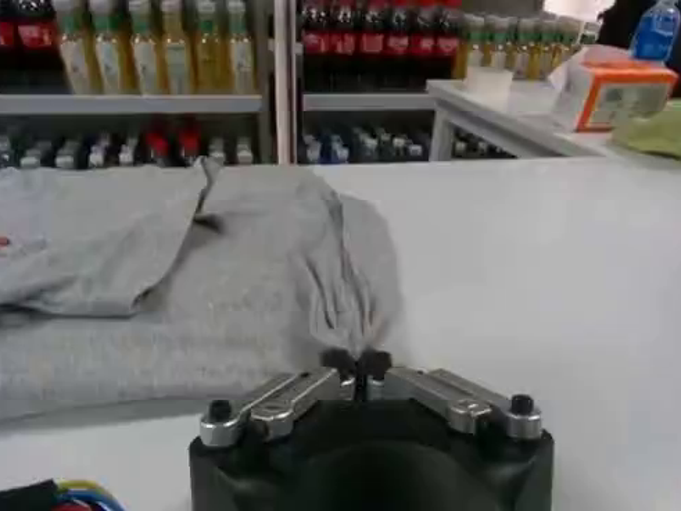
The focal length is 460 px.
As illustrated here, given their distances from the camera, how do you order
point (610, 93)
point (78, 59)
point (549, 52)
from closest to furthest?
point (610, 93) < point (78, 59) < point (549, 52)

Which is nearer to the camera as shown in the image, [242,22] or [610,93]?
[610,93]

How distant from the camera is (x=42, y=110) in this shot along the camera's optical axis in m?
1.03

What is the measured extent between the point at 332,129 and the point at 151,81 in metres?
0.46

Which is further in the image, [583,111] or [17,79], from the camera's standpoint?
[17,79]

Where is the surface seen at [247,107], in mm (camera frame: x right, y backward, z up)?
(-226, -1123, 358)

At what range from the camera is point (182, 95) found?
3.550 ft

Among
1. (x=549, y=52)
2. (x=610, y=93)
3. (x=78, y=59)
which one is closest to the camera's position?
(x=610, y=93)

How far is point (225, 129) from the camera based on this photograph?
1.20m

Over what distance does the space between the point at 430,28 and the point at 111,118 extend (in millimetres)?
819

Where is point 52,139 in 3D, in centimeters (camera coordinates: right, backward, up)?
(-70.0, -111.6, 28.0)

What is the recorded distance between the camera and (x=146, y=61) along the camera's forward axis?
1.04 m

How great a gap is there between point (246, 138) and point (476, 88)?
589 millimetres

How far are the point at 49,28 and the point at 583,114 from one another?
1.08 metres

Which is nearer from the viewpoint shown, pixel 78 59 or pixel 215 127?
pixel 78 59

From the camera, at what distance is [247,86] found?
3.679 ft

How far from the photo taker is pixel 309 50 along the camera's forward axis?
1.11 m

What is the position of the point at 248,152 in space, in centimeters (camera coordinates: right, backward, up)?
(-24.1, -121.5, 27.1)

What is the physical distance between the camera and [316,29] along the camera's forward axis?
3.643 ft

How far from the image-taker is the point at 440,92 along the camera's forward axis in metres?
1.04

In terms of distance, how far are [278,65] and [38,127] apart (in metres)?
0.59

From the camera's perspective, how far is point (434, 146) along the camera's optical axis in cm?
115.1

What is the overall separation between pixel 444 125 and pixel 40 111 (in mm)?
932
